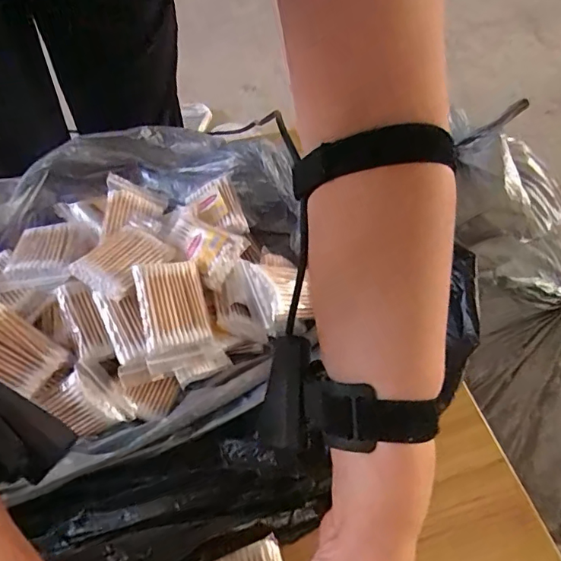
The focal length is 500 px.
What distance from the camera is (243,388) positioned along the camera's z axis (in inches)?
17.24

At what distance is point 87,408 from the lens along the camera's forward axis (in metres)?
0.396

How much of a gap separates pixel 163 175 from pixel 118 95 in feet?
0.518

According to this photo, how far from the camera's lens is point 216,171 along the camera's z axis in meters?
0.573

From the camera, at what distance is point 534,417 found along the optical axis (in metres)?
0.597

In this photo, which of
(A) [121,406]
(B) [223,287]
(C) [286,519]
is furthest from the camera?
(B) [223,287]

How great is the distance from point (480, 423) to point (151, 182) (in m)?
0.429

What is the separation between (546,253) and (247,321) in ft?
1.818

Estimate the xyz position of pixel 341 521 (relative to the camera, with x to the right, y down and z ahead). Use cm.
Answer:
(3.3, 13.0, 27.0)

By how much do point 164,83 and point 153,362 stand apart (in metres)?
0.411

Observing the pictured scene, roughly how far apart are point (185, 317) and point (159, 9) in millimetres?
407

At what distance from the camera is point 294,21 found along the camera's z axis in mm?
262

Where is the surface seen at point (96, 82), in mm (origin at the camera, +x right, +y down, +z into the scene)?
(-236, -255, 644)

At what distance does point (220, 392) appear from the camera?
0.438 m

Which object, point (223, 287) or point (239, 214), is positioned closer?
point (223, 287)

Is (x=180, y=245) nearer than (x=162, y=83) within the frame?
Yes

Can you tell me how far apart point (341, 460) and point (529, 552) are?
9.50 inches

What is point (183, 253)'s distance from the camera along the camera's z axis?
468 millimetres

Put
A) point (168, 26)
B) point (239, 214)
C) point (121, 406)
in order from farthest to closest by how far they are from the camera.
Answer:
point (168, 26), point (239, 214), point (121, 406)

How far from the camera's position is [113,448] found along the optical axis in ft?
1.299

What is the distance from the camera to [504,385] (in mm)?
628

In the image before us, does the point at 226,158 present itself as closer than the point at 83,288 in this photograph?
No

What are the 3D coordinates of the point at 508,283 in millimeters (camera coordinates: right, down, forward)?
(271, 4, 594)
